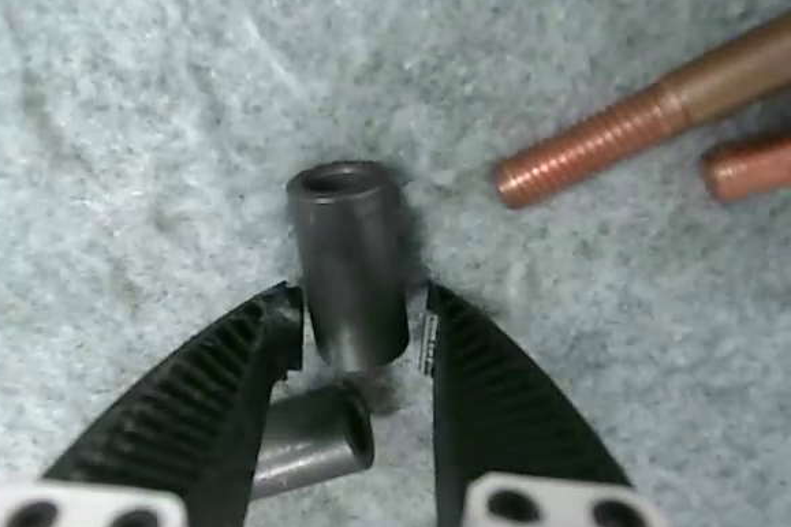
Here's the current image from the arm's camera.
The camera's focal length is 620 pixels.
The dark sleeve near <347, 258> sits 0.11 m from the camera.
